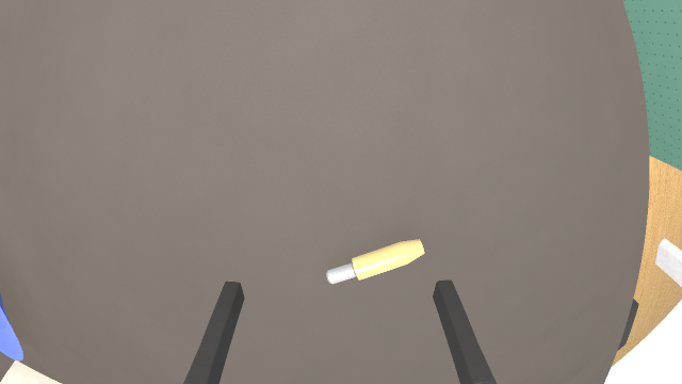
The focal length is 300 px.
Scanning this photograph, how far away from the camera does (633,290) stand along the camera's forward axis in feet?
0.472

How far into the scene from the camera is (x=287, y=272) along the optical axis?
0.112 m

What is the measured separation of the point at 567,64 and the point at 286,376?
0.653 feet

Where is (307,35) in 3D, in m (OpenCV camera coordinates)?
(-0.010, -0.046, 0.080)

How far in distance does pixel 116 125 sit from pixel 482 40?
131 mm

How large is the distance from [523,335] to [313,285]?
0.133 meters

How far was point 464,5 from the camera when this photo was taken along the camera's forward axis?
0.251ft

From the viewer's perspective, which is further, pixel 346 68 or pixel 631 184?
pixel 631 184

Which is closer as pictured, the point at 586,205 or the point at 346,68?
the point at 346,68

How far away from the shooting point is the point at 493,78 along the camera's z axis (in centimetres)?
8.6

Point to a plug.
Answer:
(377,261)

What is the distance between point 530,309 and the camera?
0.132 meters

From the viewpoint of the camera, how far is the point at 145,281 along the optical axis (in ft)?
0.370

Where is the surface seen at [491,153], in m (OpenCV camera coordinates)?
(0.054, -0.014, 0.097)

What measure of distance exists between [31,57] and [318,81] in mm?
131

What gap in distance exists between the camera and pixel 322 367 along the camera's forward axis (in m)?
0.139

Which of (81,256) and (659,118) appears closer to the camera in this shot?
(81,256)

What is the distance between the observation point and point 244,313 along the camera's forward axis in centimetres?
12.1
